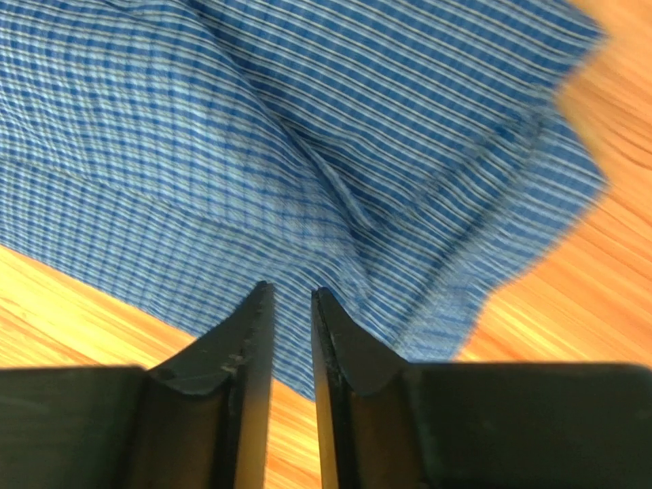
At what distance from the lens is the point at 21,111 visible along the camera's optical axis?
0.729 feet

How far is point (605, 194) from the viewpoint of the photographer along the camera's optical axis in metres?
0.219

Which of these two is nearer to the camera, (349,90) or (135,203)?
(349,90)

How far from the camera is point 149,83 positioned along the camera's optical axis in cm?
20.1

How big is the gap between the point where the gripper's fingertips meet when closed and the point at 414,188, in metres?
0.106

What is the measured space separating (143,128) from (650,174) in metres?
0.244

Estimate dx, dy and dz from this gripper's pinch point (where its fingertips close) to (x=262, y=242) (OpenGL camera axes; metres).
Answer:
(-0.025, 0.018, -0.096)

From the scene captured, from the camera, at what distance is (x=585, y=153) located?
20.6 cm

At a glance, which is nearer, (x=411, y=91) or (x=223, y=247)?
(x=411, y=91)

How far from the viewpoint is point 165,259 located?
0.262 metres

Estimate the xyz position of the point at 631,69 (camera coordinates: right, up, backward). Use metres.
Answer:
(0.130, 0.075, -0.194)

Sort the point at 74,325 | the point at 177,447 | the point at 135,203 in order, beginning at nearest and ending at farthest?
the point at 177,447 < the point at 135,203 < the point at 74,325

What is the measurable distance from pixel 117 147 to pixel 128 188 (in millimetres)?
26

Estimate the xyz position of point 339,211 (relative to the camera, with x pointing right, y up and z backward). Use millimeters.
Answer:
(7, 17, -232)

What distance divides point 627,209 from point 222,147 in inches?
7.85

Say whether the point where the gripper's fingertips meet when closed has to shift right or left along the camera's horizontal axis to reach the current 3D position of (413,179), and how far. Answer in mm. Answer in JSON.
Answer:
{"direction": "right", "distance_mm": 55}

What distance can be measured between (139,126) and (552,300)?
0.238 meters

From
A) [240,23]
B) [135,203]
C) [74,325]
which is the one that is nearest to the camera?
[240,23]

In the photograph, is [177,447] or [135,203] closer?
[177,447]

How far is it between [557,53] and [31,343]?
1.220 ft

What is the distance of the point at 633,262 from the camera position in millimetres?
234

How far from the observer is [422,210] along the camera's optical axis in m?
0.230

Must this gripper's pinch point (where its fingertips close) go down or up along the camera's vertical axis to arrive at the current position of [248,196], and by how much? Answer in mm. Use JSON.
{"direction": "up", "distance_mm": 41}

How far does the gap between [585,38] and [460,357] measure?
0.584 ft

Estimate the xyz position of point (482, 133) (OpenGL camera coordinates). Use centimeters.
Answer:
(7.3, 5.2, -21.1)

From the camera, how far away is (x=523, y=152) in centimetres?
20.8

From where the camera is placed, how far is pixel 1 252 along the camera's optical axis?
0.274 meters
